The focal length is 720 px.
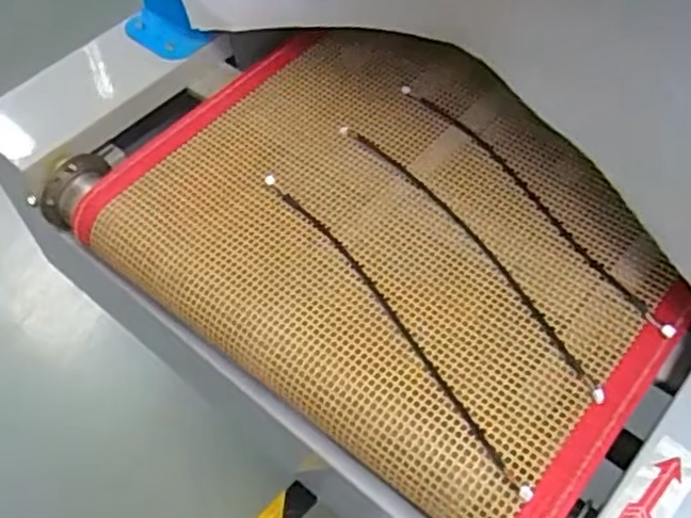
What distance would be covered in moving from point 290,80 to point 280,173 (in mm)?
105

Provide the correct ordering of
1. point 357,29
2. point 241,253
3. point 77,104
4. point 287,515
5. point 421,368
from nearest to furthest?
point 421,368 → point 241,253 → point 357,29 → point 77,104 → point 287,515

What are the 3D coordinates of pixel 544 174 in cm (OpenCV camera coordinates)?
(15.1, -6.4, 54.4)

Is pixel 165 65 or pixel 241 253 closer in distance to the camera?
pixel 241 253

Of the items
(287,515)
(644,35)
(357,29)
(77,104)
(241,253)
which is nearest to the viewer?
(644,35)

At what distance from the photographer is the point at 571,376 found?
0.43 m

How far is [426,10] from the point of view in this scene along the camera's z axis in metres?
0.53

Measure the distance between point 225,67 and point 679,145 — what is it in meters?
0.39

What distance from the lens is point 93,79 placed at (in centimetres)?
64.7

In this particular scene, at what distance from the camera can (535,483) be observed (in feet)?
1.28

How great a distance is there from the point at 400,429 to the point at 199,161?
0.840 feet

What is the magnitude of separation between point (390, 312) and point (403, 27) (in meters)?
0.23

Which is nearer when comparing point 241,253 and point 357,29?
point 241,253

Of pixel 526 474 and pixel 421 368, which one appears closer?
pixel 526 474

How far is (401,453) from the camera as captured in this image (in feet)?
1.36

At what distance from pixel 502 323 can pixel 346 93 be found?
0.784 feet

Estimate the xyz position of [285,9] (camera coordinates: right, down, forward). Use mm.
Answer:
(-47, -196, 560)

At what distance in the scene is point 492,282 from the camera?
18.84 inches

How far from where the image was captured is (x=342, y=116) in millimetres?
566

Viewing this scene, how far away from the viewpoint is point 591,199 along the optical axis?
0.52 meters

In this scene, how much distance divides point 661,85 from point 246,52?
35.2 centimetres

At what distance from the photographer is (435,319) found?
460 mm

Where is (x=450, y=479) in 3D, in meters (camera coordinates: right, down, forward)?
(0.059, 0.123, 0.401)
